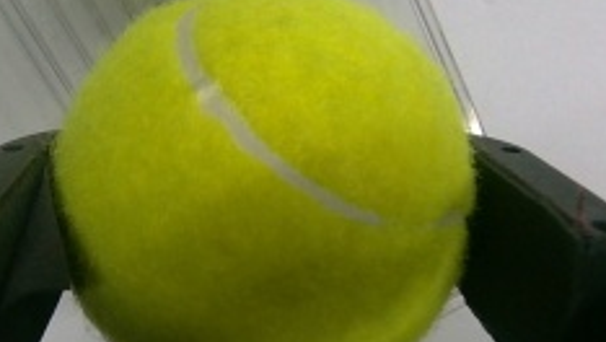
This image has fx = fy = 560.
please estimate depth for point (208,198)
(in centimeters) 7.0 cm
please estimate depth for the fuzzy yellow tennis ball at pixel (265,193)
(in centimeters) 7.0 cm
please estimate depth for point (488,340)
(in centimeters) 23.6 cm
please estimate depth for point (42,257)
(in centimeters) 8.1 cm
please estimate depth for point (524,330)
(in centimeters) 8.9 cm
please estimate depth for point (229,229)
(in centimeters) 7.1 cm
